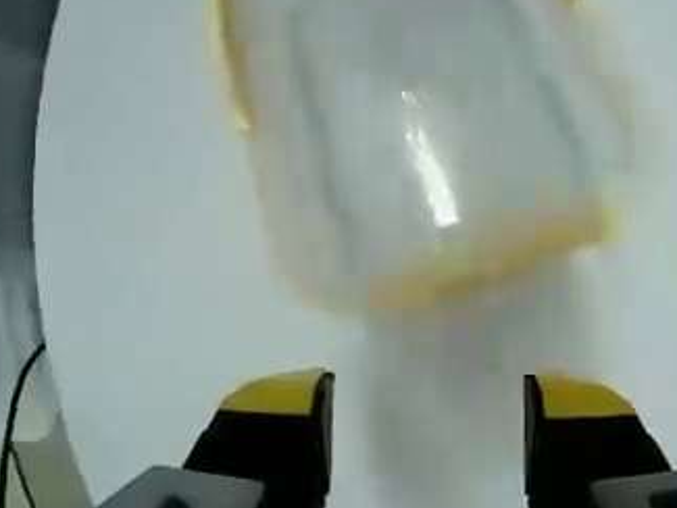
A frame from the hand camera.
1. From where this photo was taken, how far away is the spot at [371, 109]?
about 18.6 cm
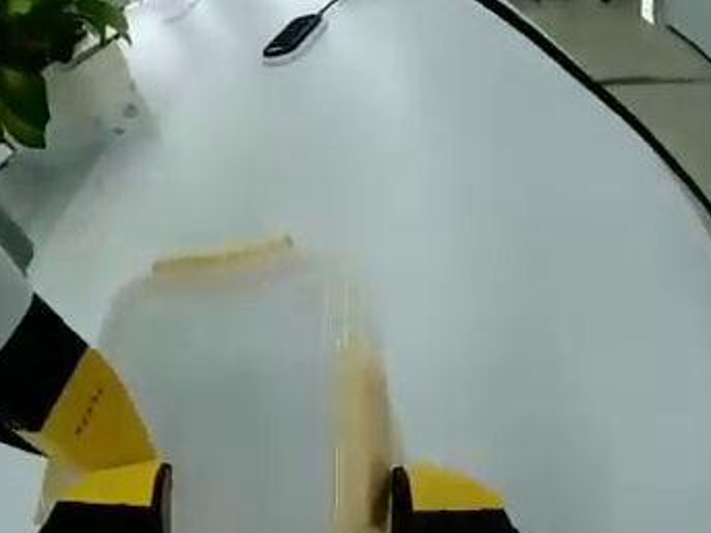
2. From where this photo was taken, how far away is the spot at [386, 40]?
about 43.7 cm
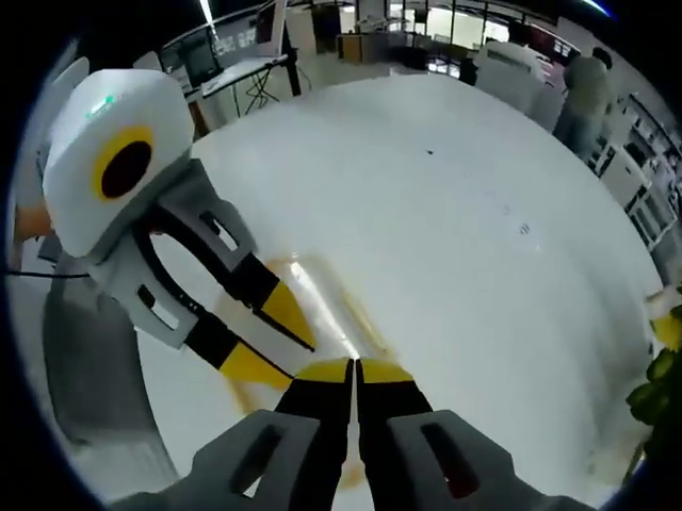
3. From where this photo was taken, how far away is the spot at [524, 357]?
about 17.9 cm
